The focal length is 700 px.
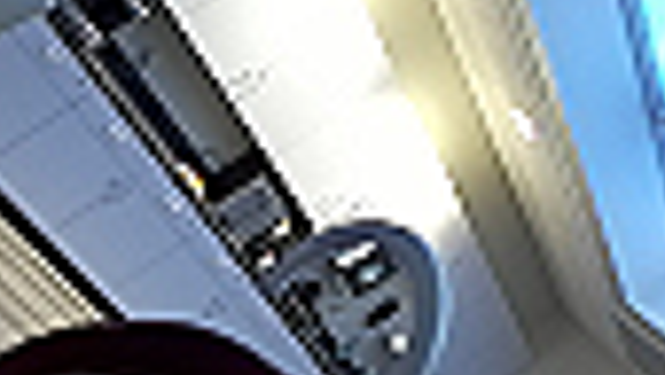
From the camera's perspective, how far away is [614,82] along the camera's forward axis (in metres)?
4.01

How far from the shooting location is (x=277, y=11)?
13.587 feet

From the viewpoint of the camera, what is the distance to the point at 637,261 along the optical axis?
456.1cm

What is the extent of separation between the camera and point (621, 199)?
4348 mm

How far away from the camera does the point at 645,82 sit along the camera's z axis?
13.275 ft

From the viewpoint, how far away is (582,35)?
3794mm

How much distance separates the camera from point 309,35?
4.26 metres
